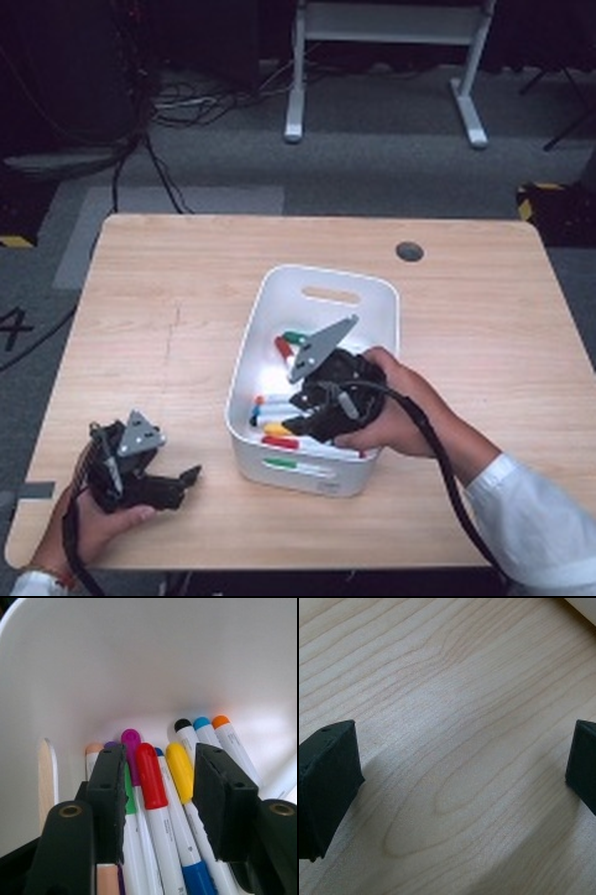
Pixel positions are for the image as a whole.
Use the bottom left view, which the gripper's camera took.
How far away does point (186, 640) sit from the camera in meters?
0.137

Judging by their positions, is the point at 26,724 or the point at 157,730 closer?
the point at 26,724

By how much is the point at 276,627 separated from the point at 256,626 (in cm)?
1.2

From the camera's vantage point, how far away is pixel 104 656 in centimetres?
13.8

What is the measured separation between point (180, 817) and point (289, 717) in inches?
5.01

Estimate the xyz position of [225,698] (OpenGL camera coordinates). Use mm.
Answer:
(58, 36, -205)

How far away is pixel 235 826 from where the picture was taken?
0.074 meters

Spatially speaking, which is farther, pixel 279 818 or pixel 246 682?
pixel 246 682

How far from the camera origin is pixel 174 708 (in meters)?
0.207

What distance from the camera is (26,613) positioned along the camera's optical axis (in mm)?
95

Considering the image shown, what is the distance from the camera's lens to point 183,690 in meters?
0.183

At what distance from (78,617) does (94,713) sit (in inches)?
3.20

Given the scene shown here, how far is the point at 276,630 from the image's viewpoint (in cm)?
14.1

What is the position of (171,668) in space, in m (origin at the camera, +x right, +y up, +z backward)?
(0.013, 0.046, -0.157)

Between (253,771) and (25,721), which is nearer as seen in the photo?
(25,721)

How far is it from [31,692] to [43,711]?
0.046 ft

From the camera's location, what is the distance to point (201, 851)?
0.190 metres
